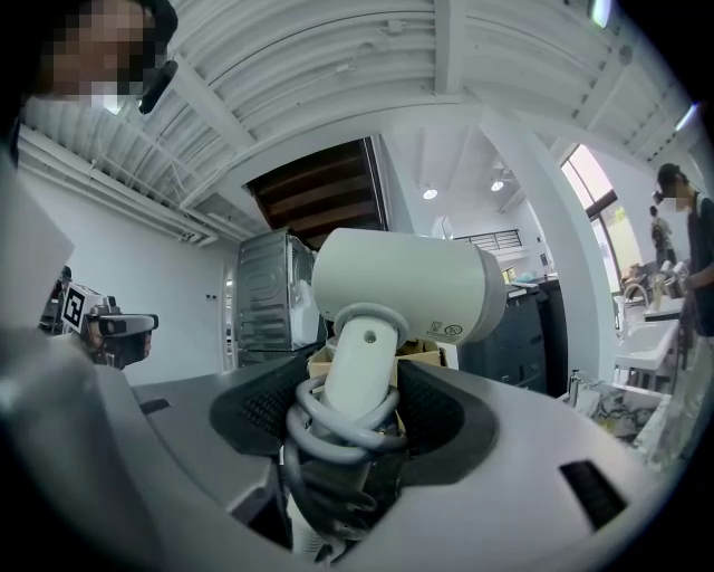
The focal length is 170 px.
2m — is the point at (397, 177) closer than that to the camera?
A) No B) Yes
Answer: B)
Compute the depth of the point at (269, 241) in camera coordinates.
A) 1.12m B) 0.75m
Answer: A)
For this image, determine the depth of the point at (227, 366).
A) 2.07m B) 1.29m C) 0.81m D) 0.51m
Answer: A)
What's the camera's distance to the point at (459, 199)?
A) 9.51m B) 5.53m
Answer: B)
